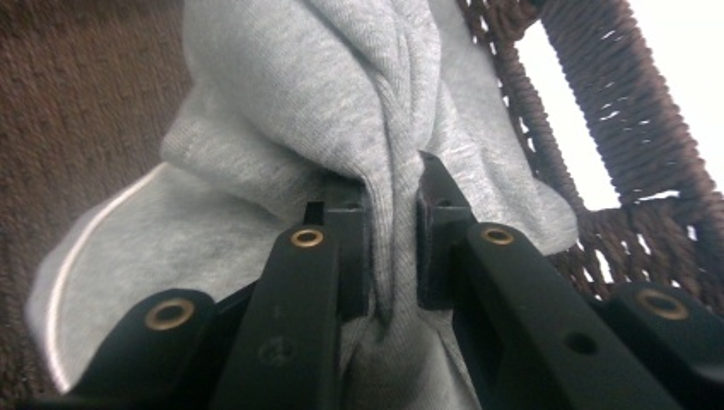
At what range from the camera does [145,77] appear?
20.4 cm

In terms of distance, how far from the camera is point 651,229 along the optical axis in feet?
0.422

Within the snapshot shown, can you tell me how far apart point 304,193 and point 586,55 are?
0.358 ft

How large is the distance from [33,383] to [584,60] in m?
0.275

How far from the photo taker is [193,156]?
120 millimetres

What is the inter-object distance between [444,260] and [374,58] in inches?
2.25

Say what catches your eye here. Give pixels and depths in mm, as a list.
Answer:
- grey garment (376,128): 99 mm

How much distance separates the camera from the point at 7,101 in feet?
0.631

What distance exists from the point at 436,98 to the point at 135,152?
0.167 meters

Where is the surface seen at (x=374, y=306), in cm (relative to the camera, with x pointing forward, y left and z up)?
(9.6, -0.3, -2.6)

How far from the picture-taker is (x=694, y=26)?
10.55 inches

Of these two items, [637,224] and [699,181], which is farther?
[637,224]

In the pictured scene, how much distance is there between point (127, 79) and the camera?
0.203 meters

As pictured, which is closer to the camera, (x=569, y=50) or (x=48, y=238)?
(x=569, y=50)

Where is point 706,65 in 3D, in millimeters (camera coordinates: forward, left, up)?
(264, -246, 100)

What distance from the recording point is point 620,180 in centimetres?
13.3

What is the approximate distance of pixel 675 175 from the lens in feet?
0.375

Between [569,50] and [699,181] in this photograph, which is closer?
[699,181]
